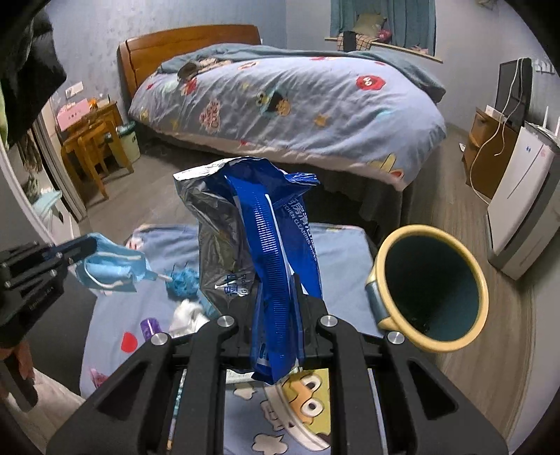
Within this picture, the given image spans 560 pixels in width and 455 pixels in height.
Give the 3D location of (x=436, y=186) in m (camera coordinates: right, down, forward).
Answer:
(0.885, -0.236, 0.938)

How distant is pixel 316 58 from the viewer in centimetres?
58.6

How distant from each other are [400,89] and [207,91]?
77.7cm

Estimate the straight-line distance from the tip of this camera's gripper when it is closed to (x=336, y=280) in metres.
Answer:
0.238

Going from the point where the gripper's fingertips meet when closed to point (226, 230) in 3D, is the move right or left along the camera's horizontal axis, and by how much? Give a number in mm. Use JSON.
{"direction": "left", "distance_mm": 30}

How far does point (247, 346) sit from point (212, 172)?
0.087 m

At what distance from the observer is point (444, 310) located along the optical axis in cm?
37.0

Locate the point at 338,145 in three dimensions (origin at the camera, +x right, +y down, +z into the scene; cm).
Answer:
(14.6, -20.0, 47.1)

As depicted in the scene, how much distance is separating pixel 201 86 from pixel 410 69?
0.871 meters

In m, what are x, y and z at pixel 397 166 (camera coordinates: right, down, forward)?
(0.232, -0.121, 0.357)

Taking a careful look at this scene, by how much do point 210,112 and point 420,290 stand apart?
0.990 m

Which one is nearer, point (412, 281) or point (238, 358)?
point (238, 358)

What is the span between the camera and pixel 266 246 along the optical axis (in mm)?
112

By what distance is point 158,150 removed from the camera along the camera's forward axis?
1.353 meters

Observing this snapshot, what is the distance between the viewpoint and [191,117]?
88.0 cm

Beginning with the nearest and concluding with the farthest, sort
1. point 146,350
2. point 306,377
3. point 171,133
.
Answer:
point 146,350, point 306,377, point 171,133

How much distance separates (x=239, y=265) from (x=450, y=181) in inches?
55.88

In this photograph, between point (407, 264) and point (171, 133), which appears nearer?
point (407, 264)

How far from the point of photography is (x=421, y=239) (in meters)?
0.380

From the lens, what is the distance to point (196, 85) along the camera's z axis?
0.822m

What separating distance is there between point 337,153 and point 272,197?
1.323ft

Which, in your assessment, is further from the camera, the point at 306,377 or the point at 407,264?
the point at 407,264

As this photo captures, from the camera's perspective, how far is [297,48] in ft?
8.028

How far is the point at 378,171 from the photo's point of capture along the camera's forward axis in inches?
15.28

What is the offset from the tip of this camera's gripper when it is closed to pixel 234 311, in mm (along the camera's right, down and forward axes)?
(-19, -2, -44)

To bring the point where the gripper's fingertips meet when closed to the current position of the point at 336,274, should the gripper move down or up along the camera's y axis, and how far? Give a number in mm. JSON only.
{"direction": "down", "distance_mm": 39}

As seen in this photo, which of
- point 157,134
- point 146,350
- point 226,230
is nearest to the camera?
point 146,350
